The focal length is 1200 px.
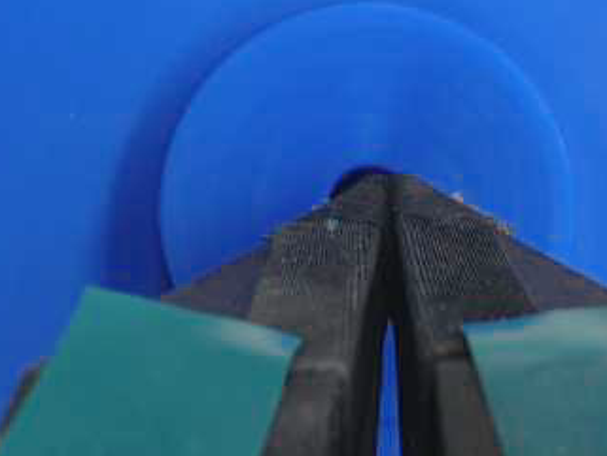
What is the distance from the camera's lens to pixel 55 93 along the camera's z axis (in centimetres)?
17.6

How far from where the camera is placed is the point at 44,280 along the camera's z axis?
0.17 m

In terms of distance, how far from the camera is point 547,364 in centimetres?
8.5

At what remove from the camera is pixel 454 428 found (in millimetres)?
82

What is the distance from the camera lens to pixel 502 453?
0.08 m

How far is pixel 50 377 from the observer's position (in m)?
0.08

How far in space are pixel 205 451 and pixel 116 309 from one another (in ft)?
0.06

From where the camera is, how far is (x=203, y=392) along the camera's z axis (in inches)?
3.23

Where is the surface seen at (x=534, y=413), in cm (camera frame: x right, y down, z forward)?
(1.5, 1.2, 8.0)

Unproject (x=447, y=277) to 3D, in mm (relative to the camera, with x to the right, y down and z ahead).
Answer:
(13, 5, 112)

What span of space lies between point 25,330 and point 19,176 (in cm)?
2.2

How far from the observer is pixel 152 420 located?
79 millimetres

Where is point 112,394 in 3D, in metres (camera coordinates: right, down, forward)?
(-0.013, 0.011, 0.082)

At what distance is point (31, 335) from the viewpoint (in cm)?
17.5
